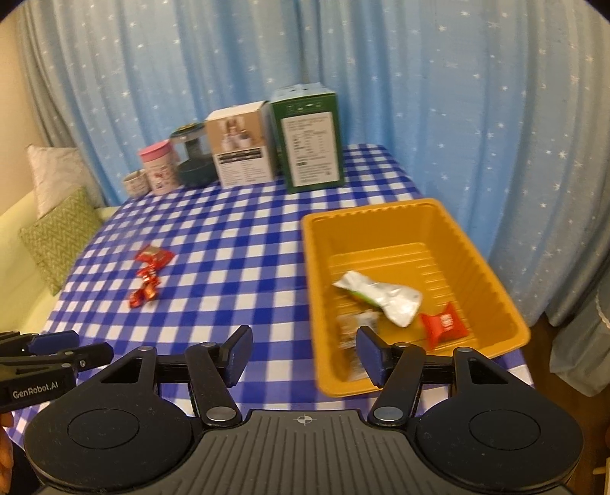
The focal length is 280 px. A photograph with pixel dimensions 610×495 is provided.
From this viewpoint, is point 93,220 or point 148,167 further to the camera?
point 93,220

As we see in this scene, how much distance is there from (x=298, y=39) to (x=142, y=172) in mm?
597

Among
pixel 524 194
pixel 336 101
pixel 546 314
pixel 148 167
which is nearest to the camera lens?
pixel 336 101

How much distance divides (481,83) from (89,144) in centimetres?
165.2

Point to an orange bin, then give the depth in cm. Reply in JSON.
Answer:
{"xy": [476, 262], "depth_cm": 29.7}

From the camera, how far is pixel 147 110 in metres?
0.876

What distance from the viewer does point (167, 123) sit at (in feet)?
2.965

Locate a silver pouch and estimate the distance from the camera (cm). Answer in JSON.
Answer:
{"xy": [385, 299], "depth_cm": 32.4}

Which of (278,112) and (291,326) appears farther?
(278,112)

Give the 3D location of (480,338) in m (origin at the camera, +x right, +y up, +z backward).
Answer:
(0.206, -0.088, -0.279)

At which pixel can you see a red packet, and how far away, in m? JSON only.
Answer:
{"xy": [444, 324], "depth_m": 0.283}

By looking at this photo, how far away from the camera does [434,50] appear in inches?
21.65

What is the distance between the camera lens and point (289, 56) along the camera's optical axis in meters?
0.627

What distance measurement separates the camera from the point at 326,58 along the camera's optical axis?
65.2 cm

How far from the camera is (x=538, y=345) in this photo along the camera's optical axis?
93.0 cm

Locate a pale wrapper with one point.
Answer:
(352,329)

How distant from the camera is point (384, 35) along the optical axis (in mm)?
578

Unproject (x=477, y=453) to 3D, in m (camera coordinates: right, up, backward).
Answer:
(0.034, -0.037, -0.039)

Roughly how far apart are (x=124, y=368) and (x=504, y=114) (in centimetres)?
98.9

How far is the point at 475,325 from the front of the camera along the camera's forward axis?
290mm

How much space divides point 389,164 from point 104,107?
1.235 meters
